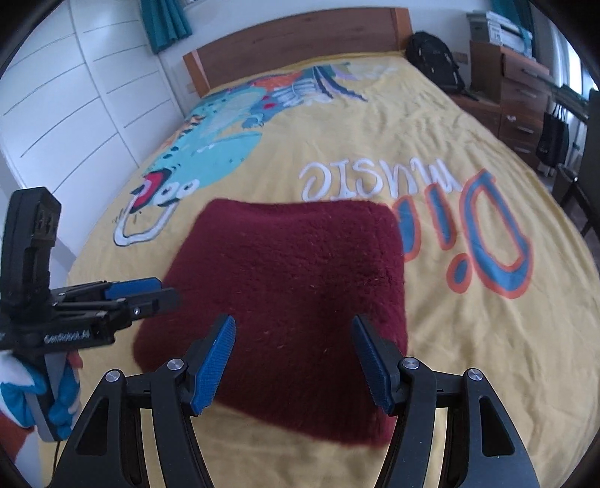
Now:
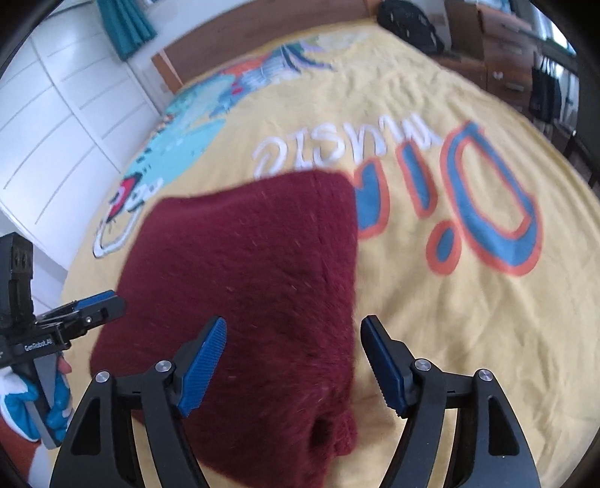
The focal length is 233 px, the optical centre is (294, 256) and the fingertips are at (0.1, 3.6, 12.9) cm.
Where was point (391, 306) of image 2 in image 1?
[421, 313]
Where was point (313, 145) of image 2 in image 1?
[355, 176]
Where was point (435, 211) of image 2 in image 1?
[454, 245]
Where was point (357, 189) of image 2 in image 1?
[398, 221]
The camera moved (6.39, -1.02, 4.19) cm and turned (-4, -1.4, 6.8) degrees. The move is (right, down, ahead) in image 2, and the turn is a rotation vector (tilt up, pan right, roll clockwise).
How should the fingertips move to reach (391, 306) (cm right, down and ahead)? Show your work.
In image 1: (421, 313)
Lens distortion: too large to triangulate
Depth by eye ≈ 15.5 cm
Right of the camera ≈ 7.0 cm
Down from the camera ≈ 3.6 cm
Offset = (right, down, depth) - fingertips = (7.0, 3.6, 15.5) - (0.1, 3.6, 12.9) = (6.9, 0.0, 2.6) cm
Would the fingertips close on that exact spot? no
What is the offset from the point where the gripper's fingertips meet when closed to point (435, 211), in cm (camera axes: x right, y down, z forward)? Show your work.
In image 1: (454, 245)
Lens distortion: too large to triangulate
Depth by eye ≈ 17.8 cm
Right of the camera ≈ 12.6 cm
Down from the camera ≈ -4.1 cm
Offset = (right, down, depth) - fingertips = (12.6, -4.1, 17.8) - (0.1, 3.6, 12.9) = (12.5, -7.7, 4.9) cm
Would the fingertips close on that exact spot? no
